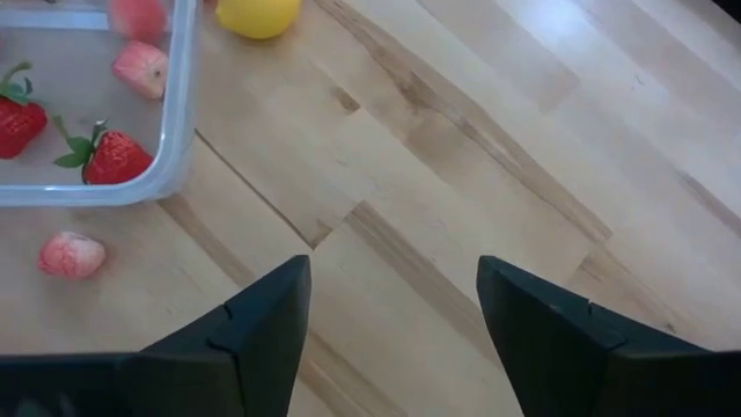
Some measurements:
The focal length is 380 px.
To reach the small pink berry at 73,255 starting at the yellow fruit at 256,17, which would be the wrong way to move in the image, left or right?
Right
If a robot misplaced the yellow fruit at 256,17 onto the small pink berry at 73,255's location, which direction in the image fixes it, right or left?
Right
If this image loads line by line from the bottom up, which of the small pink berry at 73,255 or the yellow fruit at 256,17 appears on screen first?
The small pink berry
